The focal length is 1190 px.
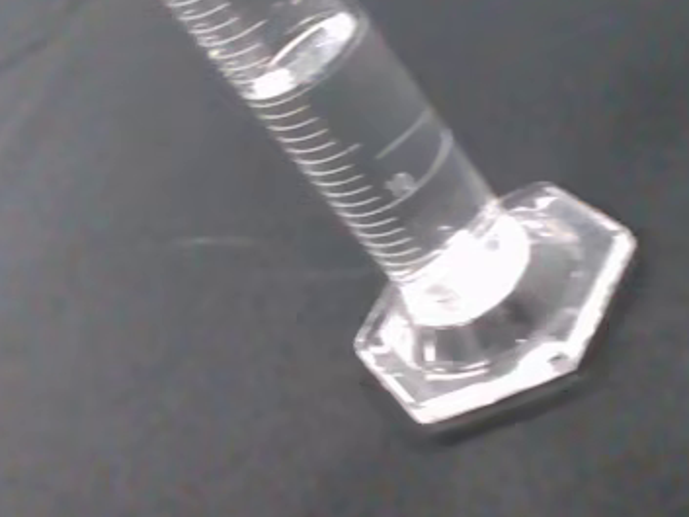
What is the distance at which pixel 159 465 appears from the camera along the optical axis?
0.281 metres

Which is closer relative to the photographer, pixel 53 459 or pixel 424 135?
pixel 424 135

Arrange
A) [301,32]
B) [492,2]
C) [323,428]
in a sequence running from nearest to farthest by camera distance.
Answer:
1. [301,32]
2. [323,428]
3. [492,2]

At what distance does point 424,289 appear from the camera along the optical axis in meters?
0.235

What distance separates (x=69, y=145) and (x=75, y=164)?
19mm

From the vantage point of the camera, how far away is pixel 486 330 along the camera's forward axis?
0.234 meters

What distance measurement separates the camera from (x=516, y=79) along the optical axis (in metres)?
0.306

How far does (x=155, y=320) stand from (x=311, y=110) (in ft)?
0.443

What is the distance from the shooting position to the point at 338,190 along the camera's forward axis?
0.220 m

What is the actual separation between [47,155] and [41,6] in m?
0.171

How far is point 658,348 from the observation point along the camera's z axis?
216 millimetres

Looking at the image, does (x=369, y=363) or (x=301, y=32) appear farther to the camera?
(x=369, y=363)

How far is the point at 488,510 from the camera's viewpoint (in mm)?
213

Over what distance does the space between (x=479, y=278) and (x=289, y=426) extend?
59 millimetres

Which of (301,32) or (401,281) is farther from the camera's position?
(401,281)

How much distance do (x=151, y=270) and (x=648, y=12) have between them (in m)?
0.156

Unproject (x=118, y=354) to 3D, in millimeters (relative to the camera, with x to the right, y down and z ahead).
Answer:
(-62, 26, 328)

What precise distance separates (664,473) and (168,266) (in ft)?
0.606

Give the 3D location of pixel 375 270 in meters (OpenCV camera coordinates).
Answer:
(0.007, 0.003, 0.284)

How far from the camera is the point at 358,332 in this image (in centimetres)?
27.1

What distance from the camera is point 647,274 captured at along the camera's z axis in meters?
0.231

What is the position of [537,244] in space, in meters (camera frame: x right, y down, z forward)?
(0.039, -0.003, 0.242)

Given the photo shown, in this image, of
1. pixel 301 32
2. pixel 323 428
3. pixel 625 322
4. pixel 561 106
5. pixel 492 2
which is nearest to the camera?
pixel 301 32
